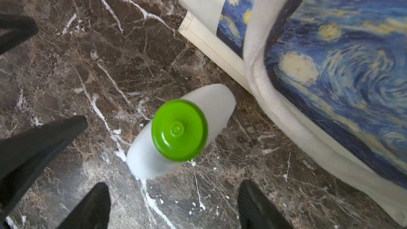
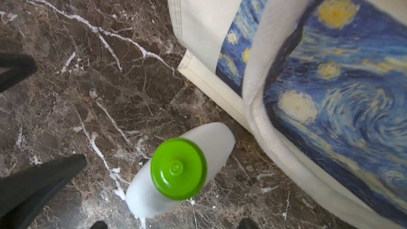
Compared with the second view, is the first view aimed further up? No.
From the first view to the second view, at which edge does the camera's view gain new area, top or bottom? Top.
